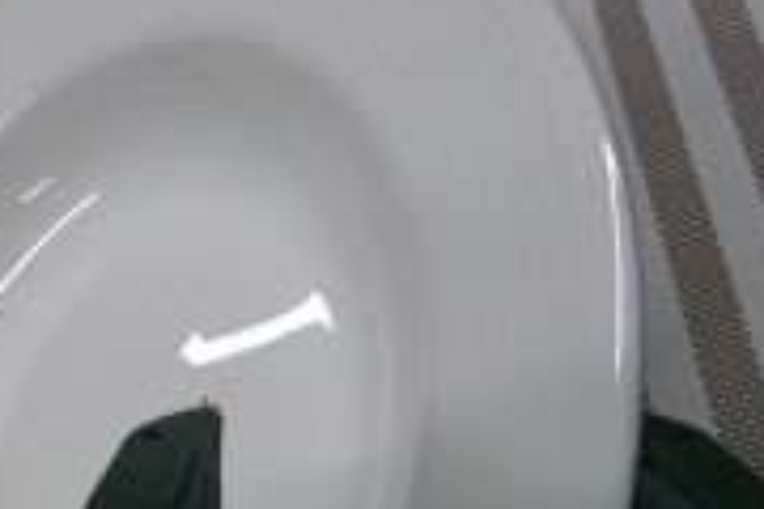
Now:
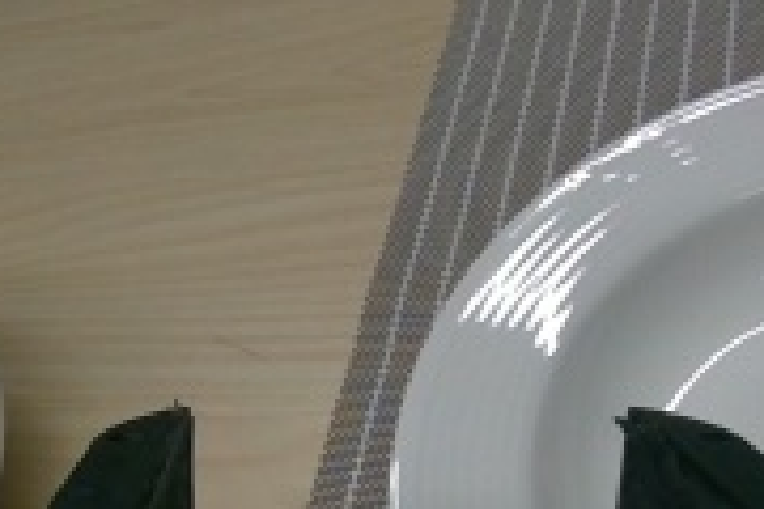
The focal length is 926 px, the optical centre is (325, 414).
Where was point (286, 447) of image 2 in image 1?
hidden
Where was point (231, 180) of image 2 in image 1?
out of view
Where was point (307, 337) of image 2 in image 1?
hidden
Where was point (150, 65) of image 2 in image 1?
out of view
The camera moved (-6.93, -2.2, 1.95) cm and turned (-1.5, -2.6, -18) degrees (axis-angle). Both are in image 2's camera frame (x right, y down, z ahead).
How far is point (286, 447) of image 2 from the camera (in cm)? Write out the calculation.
Match in image 1: hidden, so can't triangulate
Depth ≈ 27.5 cm
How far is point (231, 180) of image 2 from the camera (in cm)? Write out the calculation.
Match in image 1: out of view, so can't triangulate
Depth ≈ 35.6 cm
